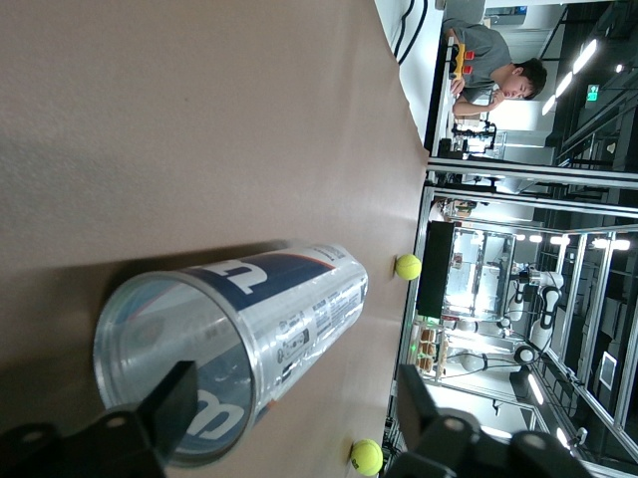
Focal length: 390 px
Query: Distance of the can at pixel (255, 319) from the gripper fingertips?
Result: 1.5 inches, roughly.
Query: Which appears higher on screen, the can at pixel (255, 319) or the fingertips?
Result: The can at pixel (255, 319) is higher in the camera image.
